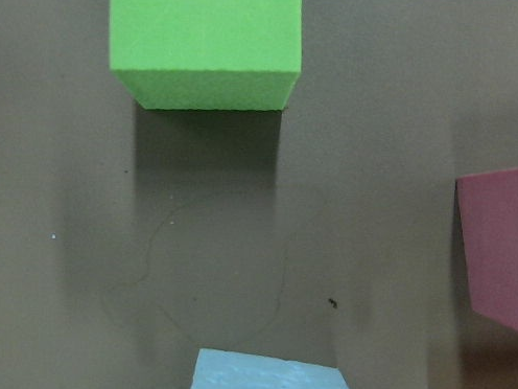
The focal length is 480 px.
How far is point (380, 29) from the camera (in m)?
0.209
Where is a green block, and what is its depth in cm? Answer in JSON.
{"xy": [201, 40], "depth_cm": 14.9}
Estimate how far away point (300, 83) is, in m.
0.210
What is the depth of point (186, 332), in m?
0.214
